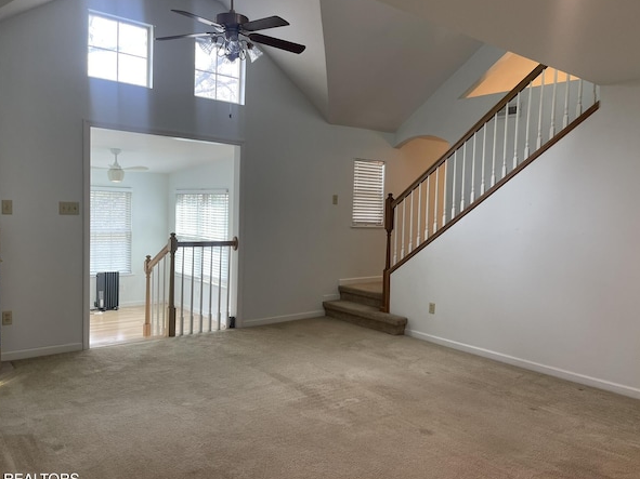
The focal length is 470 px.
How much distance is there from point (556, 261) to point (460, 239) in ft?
3.13

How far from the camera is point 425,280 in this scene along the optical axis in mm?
5052

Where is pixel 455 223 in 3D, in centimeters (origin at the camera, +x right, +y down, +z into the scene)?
(136, -16, 475)

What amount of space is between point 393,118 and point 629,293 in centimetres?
366

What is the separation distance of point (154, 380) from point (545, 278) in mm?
3331

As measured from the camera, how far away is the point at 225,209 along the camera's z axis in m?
7.72

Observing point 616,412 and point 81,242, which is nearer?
point 616,412

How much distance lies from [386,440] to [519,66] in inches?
199

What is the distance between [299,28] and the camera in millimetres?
4699

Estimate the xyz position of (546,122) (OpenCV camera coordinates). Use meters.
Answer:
(2.40, -1.24, 5.01)

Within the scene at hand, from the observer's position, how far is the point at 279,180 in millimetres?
5560

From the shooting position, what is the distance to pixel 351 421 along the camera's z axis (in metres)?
2.96

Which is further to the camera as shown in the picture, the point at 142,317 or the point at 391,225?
the point at 142,317

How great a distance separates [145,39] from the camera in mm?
4569

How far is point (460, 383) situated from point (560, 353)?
941 mm

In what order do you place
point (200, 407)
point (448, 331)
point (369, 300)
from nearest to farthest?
point (200, 407) < point (448, 331) < point (369, 300)

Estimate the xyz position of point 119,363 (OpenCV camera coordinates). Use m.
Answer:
(-1.71, 1.07, 3.99)

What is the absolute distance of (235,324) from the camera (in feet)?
17.5

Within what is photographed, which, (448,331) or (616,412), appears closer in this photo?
(616,412)

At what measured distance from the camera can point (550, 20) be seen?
249 cm

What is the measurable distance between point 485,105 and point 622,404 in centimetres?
354

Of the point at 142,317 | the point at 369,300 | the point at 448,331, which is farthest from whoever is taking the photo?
the point at 142,317

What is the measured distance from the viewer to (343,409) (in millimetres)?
3143
